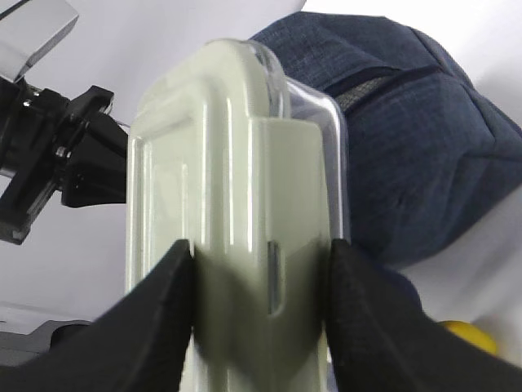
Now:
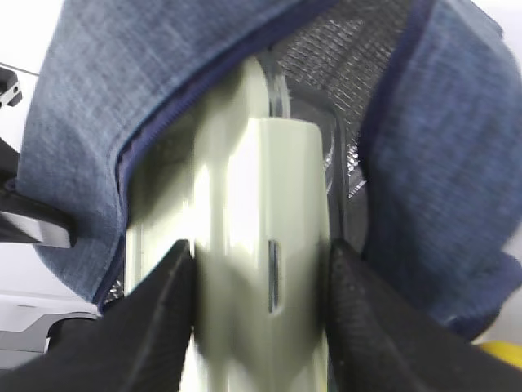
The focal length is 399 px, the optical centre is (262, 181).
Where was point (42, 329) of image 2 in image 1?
[45, 335]
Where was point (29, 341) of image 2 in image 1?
[34, 345]
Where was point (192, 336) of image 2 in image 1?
moved
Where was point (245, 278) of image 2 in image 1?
moved
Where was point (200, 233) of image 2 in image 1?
moved
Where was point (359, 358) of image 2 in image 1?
on the gripper
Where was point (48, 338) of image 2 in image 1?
[51, 343]
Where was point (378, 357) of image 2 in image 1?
on the gripper
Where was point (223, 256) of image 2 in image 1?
moved
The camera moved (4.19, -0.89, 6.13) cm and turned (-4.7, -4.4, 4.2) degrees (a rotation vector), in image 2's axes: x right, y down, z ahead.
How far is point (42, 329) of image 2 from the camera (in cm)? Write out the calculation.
Same point in image 1: (45, 335)
Lens distortion: small
With the camera's turn undone = (45, 335) rotated by (4.7, 4.4, -4.2) degrees = (98, 307)
Parallax in x = 98 - 42 = 56 px
Pixels from centre = 98 - 262 = -164 px
Depth = (focal length * move right - pixels from centre * move ahead) / parallax = (399 * 4.19 - (-164) * 6.13) / 56 = (1671.81 - (-1005.32)) / 56 = 2677.13 / 56 = 47.8 cm
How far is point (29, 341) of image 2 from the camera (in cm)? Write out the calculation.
Same point in image 1: (34, 345)
Lens distortion: small
With the camera's turn undone = (34, 345) rotated by (4.7, 4.4, -4.2) degrees = (89, 316)
Parallax in x = 89 - 29 = 60 px
Pixels from centre = 89 - 262 = -173 px
Depth = (focal length * move right - pixels from centre * move ahead) / parallax = (399 * 4.19 - (-173) * 6.13) / 60 = (1671.81 - (-1060.49)) / 60 = 2732.3 / 60 = 45.5 cm
